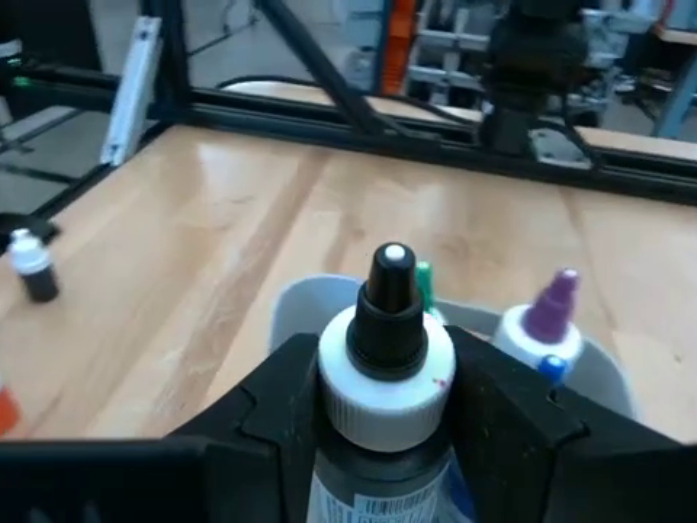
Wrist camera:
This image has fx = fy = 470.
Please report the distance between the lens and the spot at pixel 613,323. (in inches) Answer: Approx. 12.7 inches.
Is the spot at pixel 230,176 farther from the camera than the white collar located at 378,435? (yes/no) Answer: Yes.
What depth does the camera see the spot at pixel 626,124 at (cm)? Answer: Approx. 286.1 centimetres.
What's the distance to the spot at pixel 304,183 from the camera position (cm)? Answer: Approx. 43.7 centimetres.
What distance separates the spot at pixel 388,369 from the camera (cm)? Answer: Approx. 8.6 centimetres.
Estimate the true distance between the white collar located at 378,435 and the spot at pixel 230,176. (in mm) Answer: Approx. 387 millimetres.
